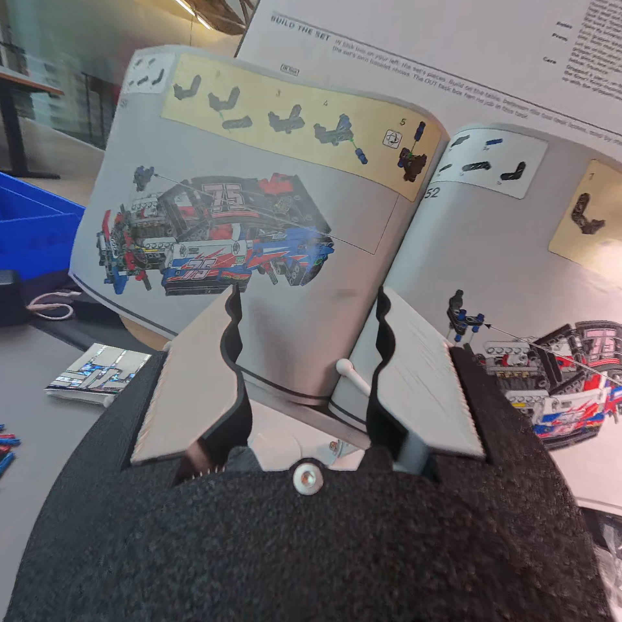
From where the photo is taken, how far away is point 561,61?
171 millimetres

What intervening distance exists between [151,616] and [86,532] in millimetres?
22

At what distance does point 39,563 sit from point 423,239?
0.180 metres

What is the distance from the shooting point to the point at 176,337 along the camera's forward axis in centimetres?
9.4

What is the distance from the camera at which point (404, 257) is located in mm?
159

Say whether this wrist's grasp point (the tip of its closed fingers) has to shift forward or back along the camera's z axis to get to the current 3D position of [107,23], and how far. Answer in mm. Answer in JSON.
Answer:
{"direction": "forward", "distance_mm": 3230}

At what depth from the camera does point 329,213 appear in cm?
15.7

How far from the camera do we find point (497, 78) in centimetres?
17.2

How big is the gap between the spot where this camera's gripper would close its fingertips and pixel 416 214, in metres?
0.079

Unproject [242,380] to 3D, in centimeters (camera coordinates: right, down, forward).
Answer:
(-2.0, 2.1, 7.7)

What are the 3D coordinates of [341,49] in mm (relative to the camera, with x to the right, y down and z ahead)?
(21, -178, 178)

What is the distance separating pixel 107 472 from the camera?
5.6cm

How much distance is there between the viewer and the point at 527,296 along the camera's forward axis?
0.487 ft

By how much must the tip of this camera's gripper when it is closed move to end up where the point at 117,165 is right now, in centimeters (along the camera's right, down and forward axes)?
(-15.0, -9.9, 4.9)

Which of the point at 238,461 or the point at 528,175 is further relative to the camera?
the point at 528,175

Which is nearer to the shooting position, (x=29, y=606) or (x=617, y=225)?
(x=29, y=606)

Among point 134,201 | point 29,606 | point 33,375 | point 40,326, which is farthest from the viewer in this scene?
point 40,326

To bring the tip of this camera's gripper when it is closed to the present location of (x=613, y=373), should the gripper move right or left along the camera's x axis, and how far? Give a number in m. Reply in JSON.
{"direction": "right", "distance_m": 0.181}

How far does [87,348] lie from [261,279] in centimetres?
32.8

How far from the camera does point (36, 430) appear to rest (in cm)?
25.3

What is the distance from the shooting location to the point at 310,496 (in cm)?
5.2

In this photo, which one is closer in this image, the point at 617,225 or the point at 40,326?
the point at 617,225

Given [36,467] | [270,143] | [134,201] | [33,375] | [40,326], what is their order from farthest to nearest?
[40,326], [33,375], [36,467], [134,201], [270,143]

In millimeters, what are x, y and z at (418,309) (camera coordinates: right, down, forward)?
(63, -1, 153)

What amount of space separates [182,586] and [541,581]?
56 millimetres

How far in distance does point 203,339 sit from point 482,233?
0.508 ft

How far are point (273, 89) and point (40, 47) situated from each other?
20.551ft
